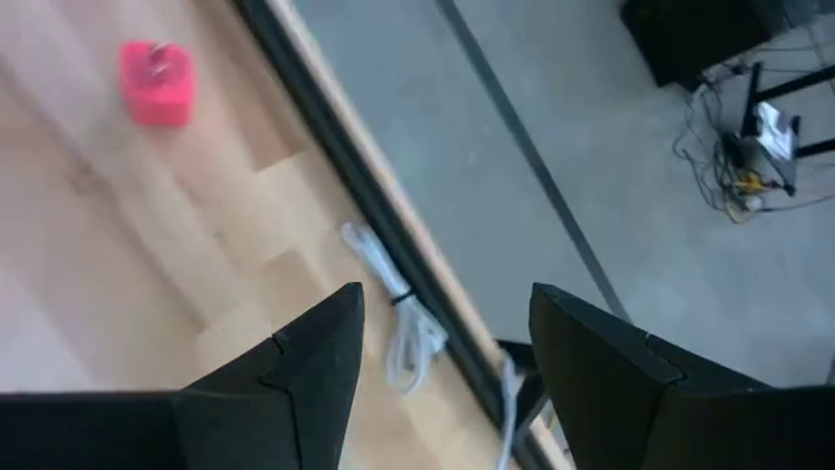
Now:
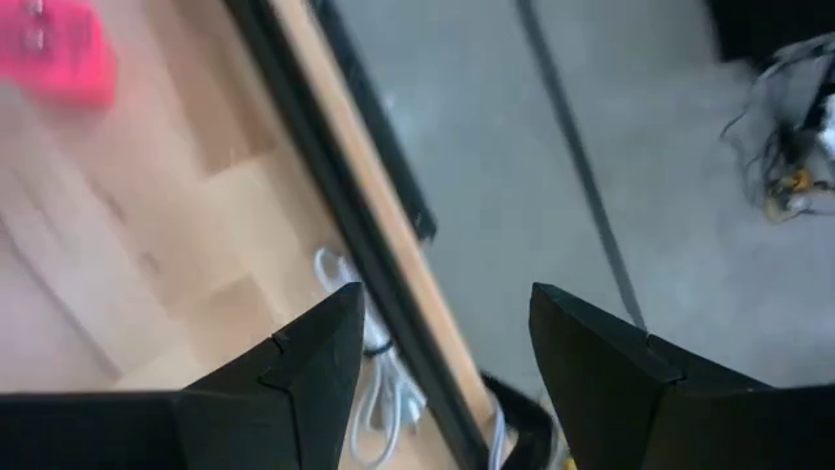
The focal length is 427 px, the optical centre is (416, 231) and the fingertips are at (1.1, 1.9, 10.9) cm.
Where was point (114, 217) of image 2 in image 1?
[194, 204]
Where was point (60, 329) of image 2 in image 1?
[160, 288]
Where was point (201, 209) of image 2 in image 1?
[255, 196]
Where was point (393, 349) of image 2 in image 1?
[412, 296]
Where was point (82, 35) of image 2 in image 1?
[181, 66]
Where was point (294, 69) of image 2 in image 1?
[314, 90]
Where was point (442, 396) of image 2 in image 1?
[458, 338]
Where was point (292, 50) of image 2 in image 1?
[312, 77]
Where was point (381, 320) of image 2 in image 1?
[400, 275]
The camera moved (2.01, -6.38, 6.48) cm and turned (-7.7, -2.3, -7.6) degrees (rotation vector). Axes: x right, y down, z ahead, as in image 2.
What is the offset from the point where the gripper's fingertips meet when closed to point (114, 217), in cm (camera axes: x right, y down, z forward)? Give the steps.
Same point in image 1: (194, 204)
Lens distortion: small
Without the rotation = (194, 204) rotated by (7.7, 2.3, 7.6) degrees = (220, 118)
Shift in x = 220 - 114 = 106 px
Pixels from centre = 220 - 416 = -196 px
Depth = (focal length · move right - pixels from centre · move ahead) / shift = (427 · 2.01 - (-196) · 6.48) / 106 = (858.27 - (-1270.08)) / 106 = 2128.35 / 106 = 20.1 cm
Right of the camera ≈ -14.4 cm
Down from the camera ≈ -0.7 cm
From the fingertips = (right, down, depth) - fingertips = (-14.4, -0.7, 20.1) - (1.1, 1.9, 10.9) = (-15.5, -2.6, 9.2) cm
Between the fingers? no
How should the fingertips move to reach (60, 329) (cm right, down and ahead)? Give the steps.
Same point in image 1: (160, 288)
Lens distortion: small
Without the rotation = (160, 288) rotated by (7.7, 2.3, 7.6) degrees = (182, 198)
Shift in y = 198 - 329 = -131 px
Pixels from centre = 198 - 231 = -33 px
Depth = (focal length · move down - pixels from centre · move ahead) / shift = (427 · (-6.38) - (-33) · 6.48) / (-131) = (-2724.26 - (-213.84)) / (-131) = -2510.42 / (-131) = 19.2 cm
Right of the camera ≈ -16.2 cm
Down from the camera ≈ 4.5 cm
From the fingertips = (right, down, depth) - fingertips = (-16.2, 4.5, 19.2) - (1.1, 1.9, 10.9) = (-17.3, 2.6, 8.3) cm
Between the fingers? no
